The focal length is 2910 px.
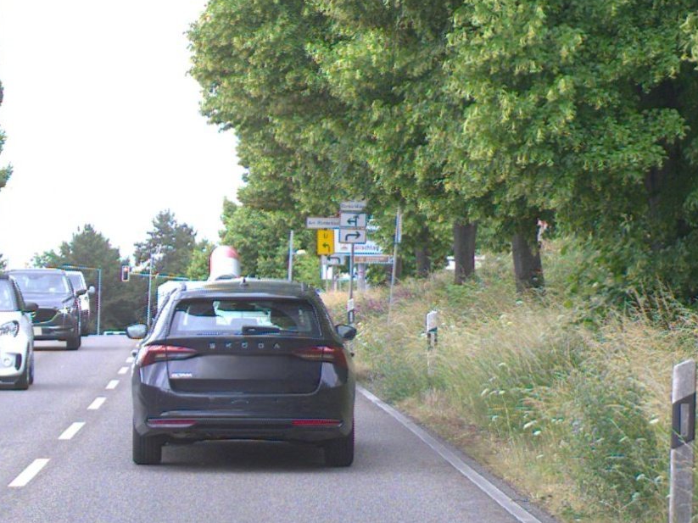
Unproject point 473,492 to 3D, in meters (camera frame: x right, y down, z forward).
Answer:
(0.90, 1.64, 20.84)

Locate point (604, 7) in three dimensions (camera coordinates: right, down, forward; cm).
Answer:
(223, -221, 2547)

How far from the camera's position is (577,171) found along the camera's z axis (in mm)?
25189

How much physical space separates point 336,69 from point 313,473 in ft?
65.8

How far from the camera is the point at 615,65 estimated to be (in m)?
25.4

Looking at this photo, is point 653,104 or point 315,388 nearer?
point 315,388

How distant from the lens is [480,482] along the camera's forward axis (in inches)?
857

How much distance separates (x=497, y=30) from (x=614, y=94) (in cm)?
262

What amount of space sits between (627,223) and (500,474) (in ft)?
27.2

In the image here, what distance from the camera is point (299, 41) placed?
41559mm

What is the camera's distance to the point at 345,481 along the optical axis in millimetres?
21676

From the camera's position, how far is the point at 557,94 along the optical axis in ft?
82.7

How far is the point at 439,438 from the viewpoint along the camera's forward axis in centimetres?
2730

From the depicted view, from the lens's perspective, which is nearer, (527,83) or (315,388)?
(315,388)

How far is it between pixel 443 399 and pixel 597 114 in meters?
9.50

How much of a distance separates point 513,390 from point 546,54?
6.27 metres

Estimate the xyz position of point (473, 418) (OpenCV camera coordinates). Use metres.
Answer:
(1.31, 1.63, 30.45)

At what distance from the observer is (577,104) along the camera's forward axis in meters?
24.9

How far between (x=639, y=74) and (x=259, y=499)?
7.00 metres

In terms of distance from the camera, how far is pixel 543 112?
25.0m
